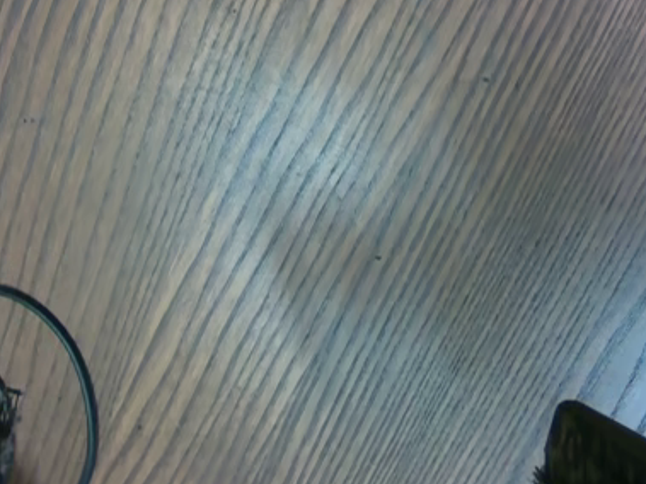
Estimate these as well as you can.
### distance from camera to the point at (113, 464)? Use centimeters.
Depth: 25.9 cm.

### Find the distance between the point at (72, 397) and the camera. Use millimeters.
That's 258 mm.

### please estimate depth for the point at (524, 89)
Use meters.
Approximately 0.211 m.

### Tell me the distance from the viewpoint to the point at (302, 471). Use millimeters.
245 mm, roughly.

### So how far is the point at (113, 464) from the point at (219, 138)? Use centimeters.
They're about 16.3 cm apart.

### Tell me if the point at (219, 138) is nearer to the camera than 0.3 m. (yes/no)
Yes

